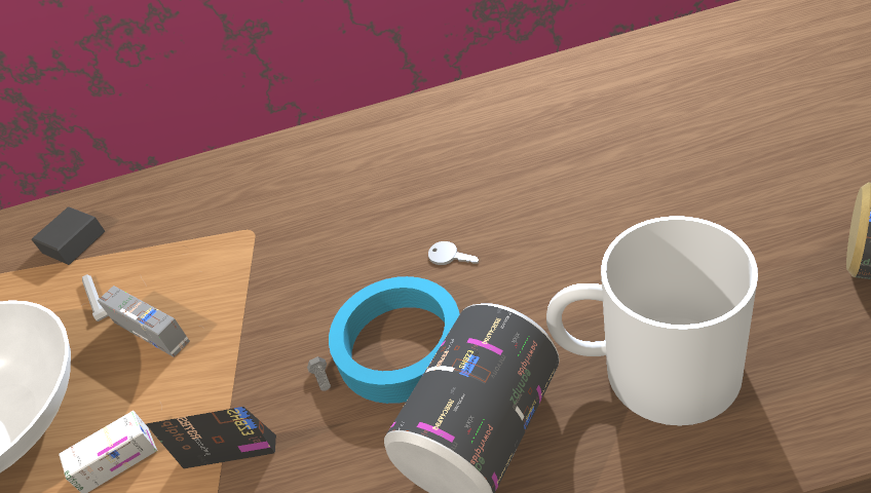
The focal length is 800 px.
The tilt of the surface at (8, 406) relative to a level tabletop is 0 degrees.
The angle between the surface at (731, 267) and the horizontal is 90 degrees.
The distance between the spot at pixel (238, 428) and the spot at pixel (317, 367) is 80 millimetres.
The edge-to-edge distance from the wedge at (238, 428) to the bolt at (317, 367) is 44 millimetres.
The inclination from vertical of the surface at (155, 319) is 90 degrees.
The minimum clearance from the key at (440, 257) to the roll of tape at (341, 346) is 35 millimetres.
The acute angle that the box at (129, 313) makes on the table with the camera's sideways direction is 35 degrees.
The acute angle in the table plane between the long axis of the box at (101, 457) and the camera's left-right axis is 32 degrees.
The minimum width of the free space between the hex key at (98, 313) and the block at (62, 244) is 33 millimetres.
